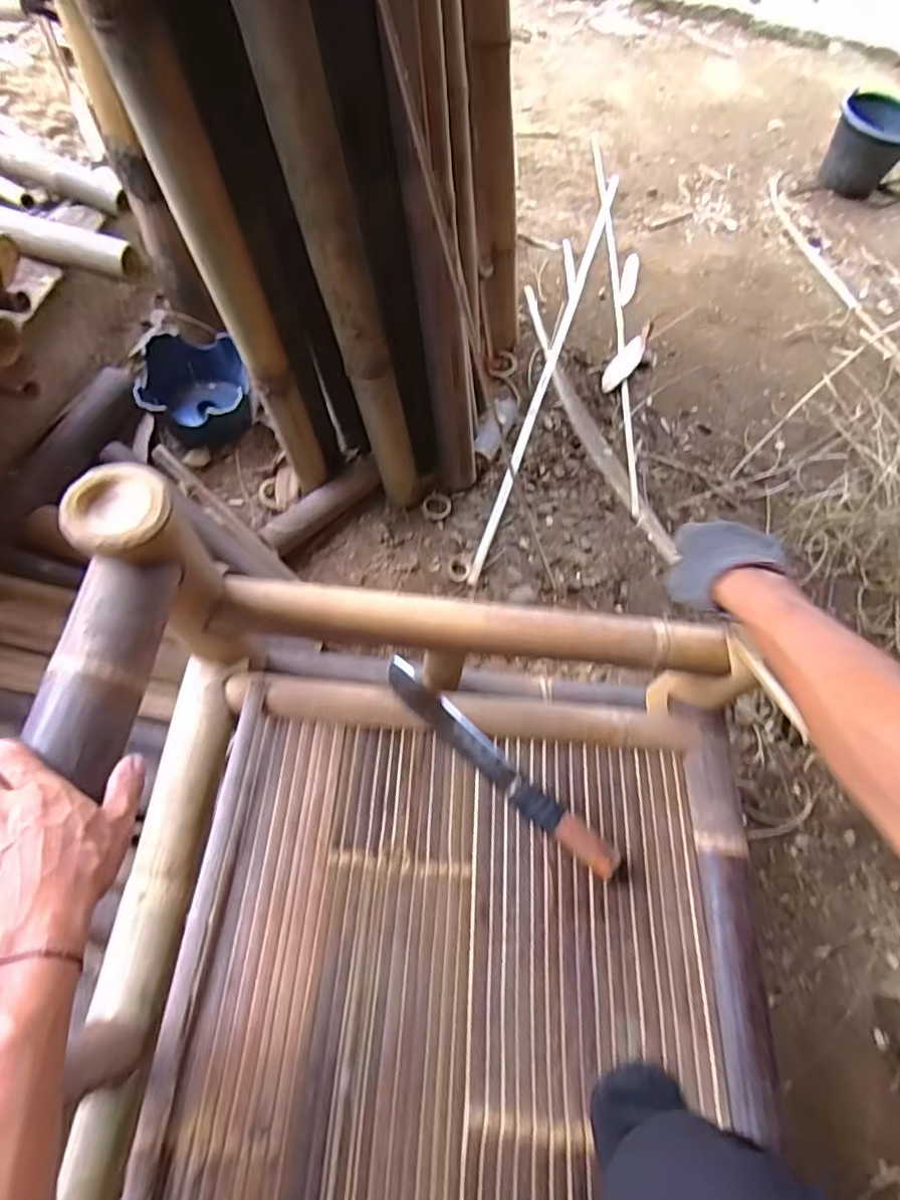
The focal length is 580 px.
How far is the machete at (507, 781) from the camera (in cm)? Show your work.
Edges: (387, 671), (617, 877)
Real size ~ 37.5 cm
Apparent size = sqrt((617 - 387)**2 + (877 - 671)**2) = 309 px
Depth = focal length * real size / apparent size = 580 * 37.5 / 309 = 70.4 cm
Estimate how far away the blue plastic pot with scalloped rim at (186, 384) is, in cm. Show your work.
Edges: (134, 391), (251, 391)
Real size ~ 24.6 cm
Apparent size = 251 - 134 = 117 px
Depth = focal length * real size / apparent size = 580 * 24.6 / 117 = 121.9 cm
